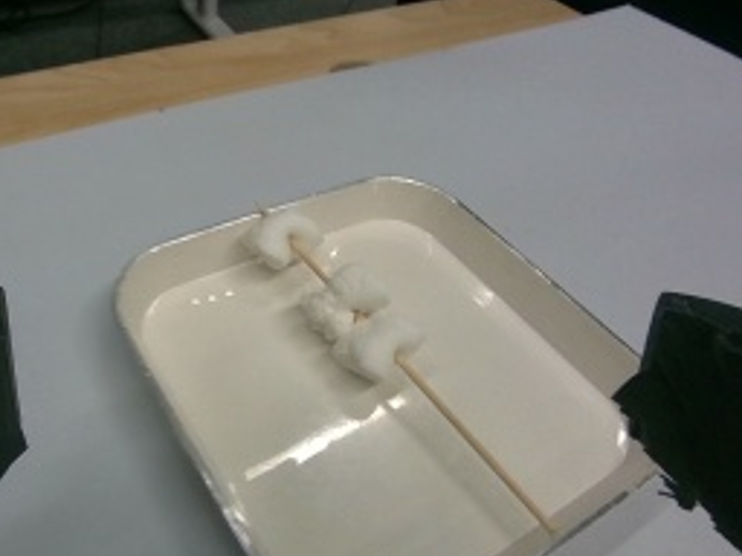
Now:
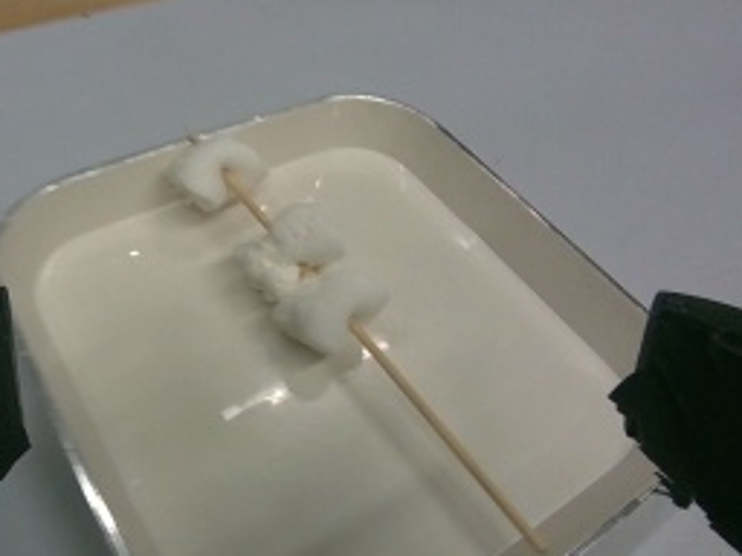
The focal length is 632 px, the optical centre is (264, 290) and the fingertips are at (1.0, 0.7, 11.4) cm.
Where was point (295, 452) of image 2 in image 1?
[355, 457]
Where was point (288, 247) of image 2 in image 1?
[345, 297]
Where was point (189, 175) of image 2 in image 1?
[264, 240]
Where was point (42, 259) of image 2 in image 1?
[146, 306]
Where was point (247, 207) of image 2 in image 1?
[309, 265]
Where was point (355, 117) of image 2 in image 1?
[390, 195]
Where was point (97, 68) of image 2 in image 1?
[175, 153]
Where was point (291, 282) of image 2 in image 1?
[347, 324]
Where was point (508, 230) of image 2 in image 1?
[518, 286]
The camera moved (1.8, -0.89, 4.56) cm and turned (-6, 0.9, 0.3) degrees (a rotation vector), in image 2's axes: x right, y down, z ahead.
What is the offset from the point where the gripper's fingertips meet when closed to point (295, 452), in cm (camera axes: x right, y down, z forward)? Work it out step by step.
In image 1: (355, 457)
Lens distortion: small
Corrected for the turn = (355, 457) rotated by (6, -0.9, -0.3) degrees = (344, 387)
Disparity in y = 387 - 452 = -65 px
Pixels from centre = 387 - 290 = 97 px
Depth = (focal length * move down - pixels from centre * move ahead) / disparity = (632 * (-0.89) - 97 * 4.56) / (-65) = (-562.48 - 442.32) / (-65) = -1004.8 / (-65) = 15.5 cm
Right of the camera = (x - centre x) * depth / focal length = (295 - 264) * 15.5 / 632 = 0.8 cm
Down from the camera = (y - centre y) * depth / focal length = (452 - 290) * 15.5 / 632 = 4.0 cm
Offset = (right, down, depth) - fingertips = (0.8, 4.0, 15.5) - (1.0, 0.7, 11.4) = (-0.2, 3.3, 4.1) cm
Would closing now pinch that exact spot? no
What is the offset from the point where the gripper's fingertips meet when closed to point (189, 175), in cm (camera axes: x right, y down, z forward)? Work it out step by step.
In image 1: (264, 240)
Lens distortion: small
Corrected for the turn = (264, 240) rotated by (6, -0.9, -0.3) degrees = (254, 173)
Disparity in x = 254 - 189 = 65 px
Pixels from centre = 254 - 264 = -10 px
Depth = (focal length * move right - pixels from centre * move ahead) / disparity = (632 * 1.8 - (-10) * 4.56) / 65 = (1137.6 - (-45.6)) / 65 = 1183.2 / 65 = 18.2 cm
Right of the camera = (x - centre x) * depth / focal length = (189 - 264) * 18.2 / 632 = -2.2 cm
Down from the camera = (y - centre y) * depth / focal length = (175 - 290) * 18.2 / 632 = -3.3 cm
Offset = (right, down, depth) - fingertips = (-2.2, -3.3, 18.2) - (1.0, 0.7, 11.4) = (-3.2, -4.0, 6.8) cm
Would closing now pinch that exact spot? no
